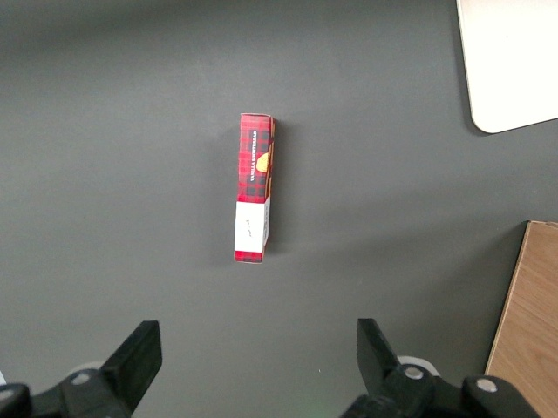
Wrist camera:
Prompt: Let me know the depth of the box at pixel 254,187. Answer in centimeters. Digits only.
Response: 47.4

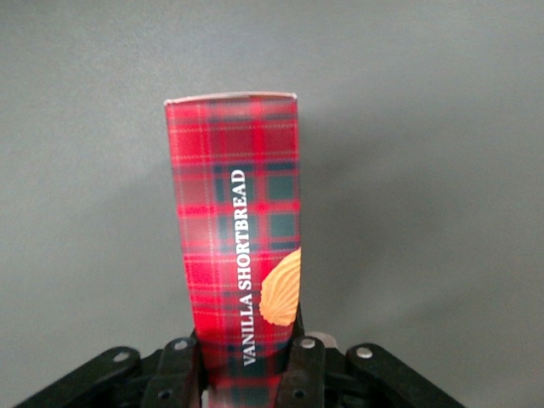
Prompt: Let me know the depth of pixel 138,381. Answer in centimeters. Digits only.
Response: 10.4

